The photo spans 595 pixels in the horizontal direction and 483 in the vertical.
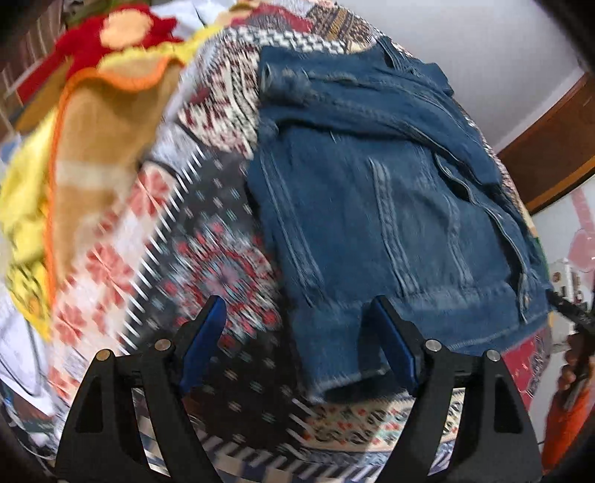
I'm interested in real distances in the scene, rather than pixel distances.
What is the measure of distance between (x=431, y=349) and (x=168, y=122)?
0.253 m

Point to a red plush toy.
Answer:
(118, 33)

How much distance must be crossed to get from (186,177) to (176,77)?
12.1 centimetres

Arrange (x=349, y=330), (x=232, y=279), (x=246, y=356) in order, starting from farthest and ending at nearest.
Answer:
(x=232, y=279), (x=246, y=356), (x=349, y=330)

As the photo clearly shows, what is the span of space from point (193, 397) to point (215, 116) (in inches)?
10.41

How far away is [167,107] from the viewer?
0.171 meters

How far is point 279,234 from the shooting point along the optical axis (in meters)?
0.158

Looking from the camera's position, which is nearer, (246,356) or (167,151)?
(246,356)

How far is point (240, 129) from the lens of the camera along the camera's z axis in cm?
22.5

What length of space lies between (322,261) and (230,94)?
0.229 meters

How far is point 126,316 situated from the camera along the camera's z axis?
12.6 centimetres

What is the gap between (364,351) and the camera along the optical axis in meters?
0.109

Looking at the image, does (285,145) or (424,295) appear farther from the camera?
(285,145)

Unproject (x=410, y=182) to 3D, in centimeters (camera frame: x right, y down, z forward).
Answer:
(10.8, -5.4, 19.7)

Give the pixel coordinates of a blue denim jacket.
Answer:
(372, 204)

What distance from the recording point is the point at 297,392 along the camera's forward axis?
5.53 inches

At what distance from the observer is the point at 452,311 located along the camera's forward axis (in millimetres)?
121

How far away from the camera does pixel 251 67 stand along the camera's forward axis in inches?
9.85

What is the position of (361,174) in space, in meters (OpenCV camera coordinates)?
(0.053, -0.055, 0.181)
